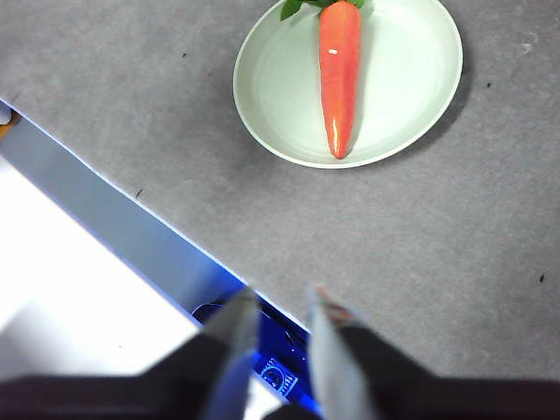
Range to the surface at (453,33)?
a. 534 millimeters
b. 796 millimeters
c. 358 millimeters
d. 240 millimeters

c

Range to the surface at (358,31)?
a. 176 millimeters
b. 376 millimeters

b

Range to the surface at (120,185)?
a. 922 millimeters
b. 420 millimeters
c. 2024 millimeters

b

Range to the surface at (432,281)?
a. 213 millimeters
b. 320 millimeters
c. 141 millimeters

b

